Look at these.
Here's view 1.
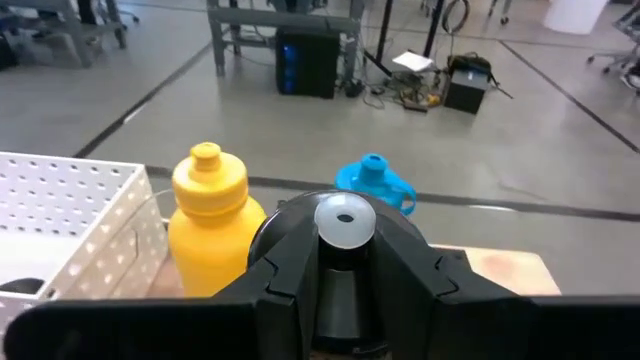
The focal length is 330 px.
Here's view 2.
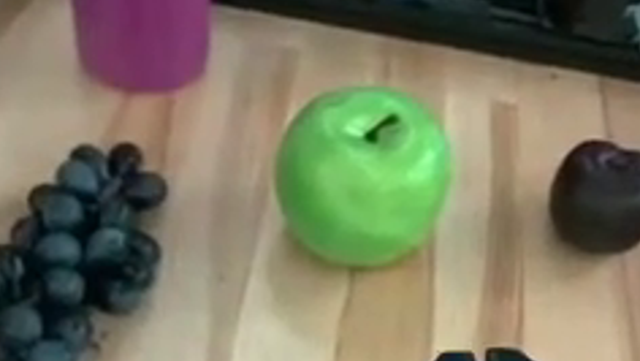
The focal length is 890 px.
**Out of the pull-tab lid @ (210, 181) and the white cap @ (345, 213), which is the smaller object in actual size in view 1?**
the white cap

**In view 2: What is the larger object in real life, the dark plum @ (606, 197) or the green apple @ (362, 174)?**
the green apple

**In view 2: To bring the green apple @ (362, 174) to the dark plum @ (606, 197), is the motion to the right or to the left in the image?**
right

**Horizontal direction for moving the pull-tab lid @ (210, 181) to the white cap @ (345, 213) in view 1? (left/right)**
right

